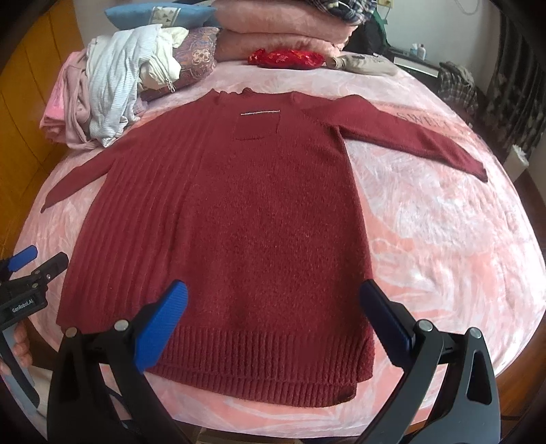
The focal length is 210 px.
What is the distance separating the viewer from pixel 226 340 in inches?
7.29

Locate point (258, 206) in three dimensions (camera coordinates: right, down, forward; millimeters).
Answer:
(-20, -24, 269)

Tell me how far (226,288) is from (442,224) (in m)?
0.31

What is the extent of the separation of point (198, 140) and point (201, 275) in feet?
0.88

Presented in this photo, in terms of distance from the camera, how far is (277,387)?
0.15 metres

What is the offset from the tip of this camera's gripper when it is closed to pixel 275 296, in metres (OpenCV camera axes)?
(0.000, 0.038, 0.077)

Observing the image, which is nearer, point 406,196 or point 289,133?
point 406,196

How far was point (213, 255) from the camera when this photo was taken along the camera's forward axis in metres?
0.24

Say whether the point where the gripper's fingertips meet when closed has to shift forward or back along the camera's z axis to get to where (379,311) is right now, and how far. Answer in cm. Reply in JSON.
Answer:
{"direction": "back", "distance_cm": 4.3}

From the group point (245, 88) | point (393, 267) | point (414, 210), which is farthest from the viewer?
point (245, 88)

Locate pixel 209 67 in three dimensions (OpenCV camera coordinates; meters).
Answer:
(-0.206, -0.497, 0.502)

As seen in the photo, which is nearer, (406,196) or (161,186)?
(406,196)

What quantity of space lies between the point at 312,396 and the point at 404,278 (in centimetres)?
16.4

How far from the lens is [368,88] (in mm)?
483

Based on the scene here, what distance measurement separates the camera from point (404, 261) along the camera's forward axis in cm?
21.5

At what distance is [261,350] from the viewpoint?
0.18m

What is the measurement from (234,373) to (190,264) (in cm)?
13.5

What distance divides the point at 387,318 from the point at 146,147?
1.606 ft

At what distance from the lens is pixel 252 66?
0.65 m

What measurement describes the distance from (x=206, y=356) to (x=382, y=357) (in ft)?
0.59

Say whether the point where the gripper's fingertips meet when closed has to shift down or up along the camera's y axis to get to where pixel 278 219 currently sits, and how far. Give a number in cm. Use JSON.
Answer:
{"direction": "up", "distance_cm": 4.2}

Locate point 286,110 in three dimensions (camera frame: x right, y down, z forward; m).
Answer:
(0.025, -0.236, 0.390)

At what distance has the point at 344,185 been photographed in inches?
10.41

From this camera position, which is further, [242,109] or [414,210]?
[242,109]

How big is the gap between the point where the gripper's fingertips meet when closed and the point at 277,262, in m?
0.10

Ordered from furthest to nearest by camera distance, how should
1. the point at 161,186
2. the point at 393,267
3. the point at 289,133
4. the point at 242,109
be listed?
the point at 242,109
the point at 289,133
the point at 161,186
the point at 393,267

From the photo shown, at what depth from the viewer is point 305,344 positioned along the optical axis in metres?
0.17
